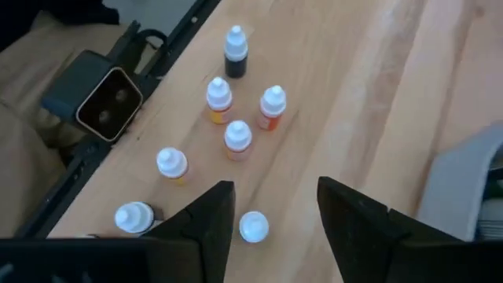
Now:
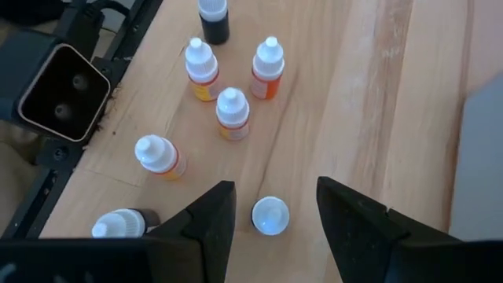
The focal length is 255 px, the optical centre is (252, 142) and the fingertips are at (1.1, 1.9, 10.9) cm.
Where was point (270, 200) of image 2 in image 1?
[254, 214]
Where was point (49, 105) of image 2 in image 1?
[96, 111]
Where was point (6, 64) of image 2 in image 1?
[73, 79]
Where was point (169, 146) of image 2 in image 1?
[183, 159]
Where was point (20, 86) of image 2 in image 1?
[80, 97]
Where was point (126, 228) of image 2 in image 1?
[140, 218]
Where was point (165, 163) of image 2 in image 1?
[177, 172]
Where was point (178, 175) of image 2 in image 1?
[185, 182]
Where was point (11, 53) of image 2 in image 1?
[78, 70]
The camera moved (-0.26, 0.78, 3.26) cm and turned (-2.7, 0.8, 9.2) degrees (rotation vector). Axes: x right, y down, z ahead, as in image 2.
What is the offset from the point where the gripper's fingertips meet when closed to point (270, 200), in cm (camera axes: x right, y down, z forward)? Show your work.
Match in image 1: (254, 214)
Lens distortion: small
With the camera's turn undone = (254, 214) rotated by (2.7, -0.8, -9.2) degrees = (261, 200)
Shift in x = 261 − 270 = -9 px, too small to triangulate
Estimated depth ≈ 12.1 cm
Right of the camera = (x − centre x) × depth ÷ focal length = (270 − 252) × 12.1 ÷ 255 = 0.9 cm
Down from the camera = (y − centre y) × depth ÷ focal length = (200 − 142) × 12.1 ÷ 255 = 2.8 cm
Offset = (right, down, depth) − fingertips = (0.9, 2.8, 12.1) − (1.1, 1.9, 10.9) = (-0.2, 0.9, 1.2) cm
Is that point where the fingertips would close? maybe
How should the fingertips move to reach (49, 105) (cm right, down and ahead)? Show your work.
Match in image 1: (96, 111)
Lens distortion: small
With the camera's turn undone = (96, 111) rotated by (2.7, -0.8, -9.2) degrees = (86, 125)
Shift in x = 86 − 49 = 37 px
Pixels from centre = 86 − 252 = -166 px
Depth = (focal length × move right − pixels from centre × move ahead) ÷ shift = (255 × (-0.26) − (-166) × 3.26) ÷ 37 = (-66.3 − (-541.16)) ÷ 37 = 474.86 ÷ 37 = 12.8 cm
Right of the camera = (x − centre x) × depth ÷ focal length = (49 − 252) × 12.8 ÷ 255 = -10.2 cm
Down from the camera = (y − centre y) × depth ÷ focal length = (105 − 142) × 12.8 ÷ 255 = -1.9 cm
Offset = (right, down, depth) − fingertips = (-10.2, -1.9, 12.8) − (1.1, 1.9, 10.9) = (-11.3, -3.8, 1.9) cm
Is that point where the fingertips would close? no
